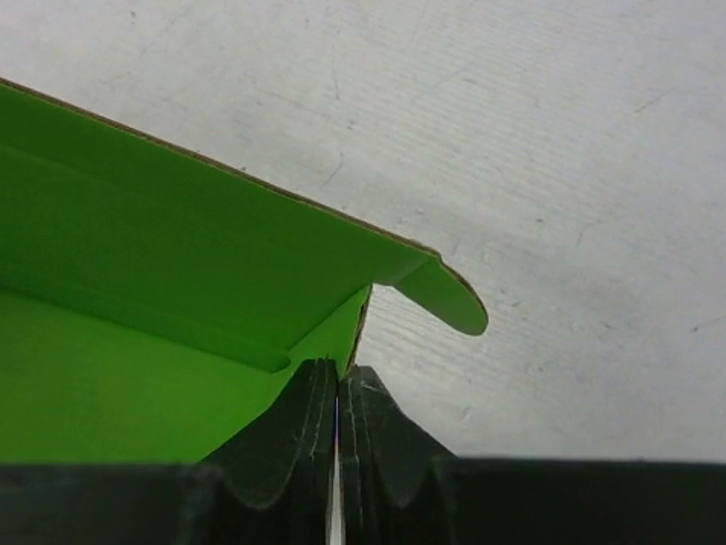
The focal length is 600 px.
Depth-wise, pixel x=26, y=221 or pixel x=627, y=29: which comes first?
pixel x=26, y=221
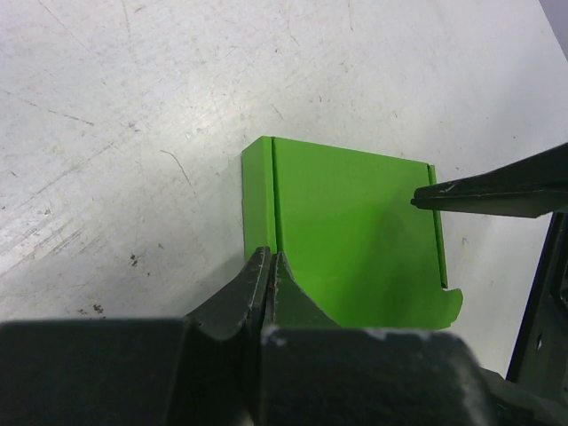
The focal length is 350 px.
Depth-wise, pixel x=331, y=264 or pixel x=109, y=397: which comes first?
pixel x=109, y=397
